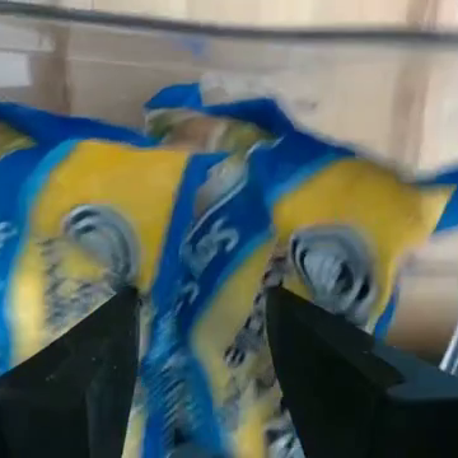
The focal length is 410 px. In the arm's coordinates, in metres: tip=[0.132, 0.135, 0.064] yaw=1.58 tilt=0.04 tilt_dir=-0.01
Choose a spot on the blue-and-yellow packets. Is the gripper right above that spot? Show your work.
Blue-and-yellow packets: at (145, 255)
Spot straight below the gripper: (208, 302)
Gap right in the image ≈ -0.017 m
Gap up in the image ≈ 0.013 m
Image right, in the arm's axes = (cos(yaw), sin(yaw)) = (cos(1.58), sin(1.58)) = (-0.009, 1.000)
Image up, in the arm's axes = (-sin(yaw), cos(yaw)) = (-1.000, -0.009)
Move = gap right × image right + gap up × image up = -0.017 × (-0.009, 1.000) + 0.013 × (-1.000, -0.009) = (-0.013, -0.017) m
Goal = tip + move = (0.132, 0.135) + (-0.013, -0.017) = (0.119, 0.118) m
Length of the move = √((-0.013)² + (-0.017)²) = 0.021 m
Lined up (within 0.02 m)? 0.021 ≥ 0.02, so no
